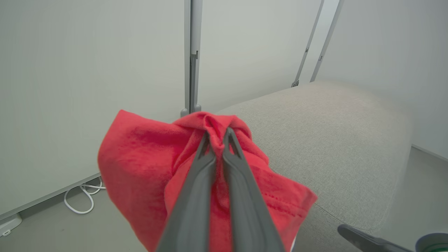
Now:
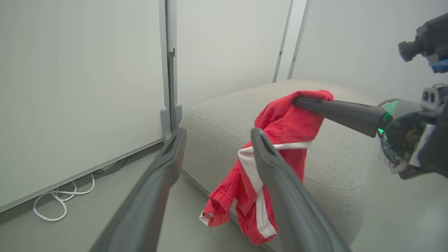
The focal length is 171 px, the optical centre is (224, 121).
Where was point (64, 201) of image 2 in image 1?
[91, 194]
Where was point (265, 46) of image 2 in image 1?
[291, 43]
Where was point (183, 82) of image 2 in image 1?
[204, 84]
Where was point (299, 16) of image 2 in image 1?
[330, 12]
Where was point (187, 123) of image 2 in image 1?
hidden
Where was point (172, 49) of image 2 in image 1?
[195, 52]
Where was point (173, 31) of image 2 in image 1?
[197, 33]
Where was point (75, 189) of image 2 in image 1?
[100, 184]
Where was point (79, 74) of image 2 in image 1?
[106, 80]
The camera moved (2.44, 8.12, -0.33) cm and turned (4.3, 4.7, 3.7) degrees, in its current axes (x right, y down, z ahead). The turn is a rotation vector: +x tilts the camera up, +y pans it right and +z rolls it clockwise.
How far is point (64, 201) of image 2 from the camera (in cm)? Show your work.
In image 1: (91, 194)
Lens distortion: too large to triangulate
Depth by eye ~ 58.8 cm
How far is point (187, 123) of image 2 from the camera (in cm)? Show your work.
In image 1: hidden, so can't triangulate
Depth by eye ~ 56.8 cm
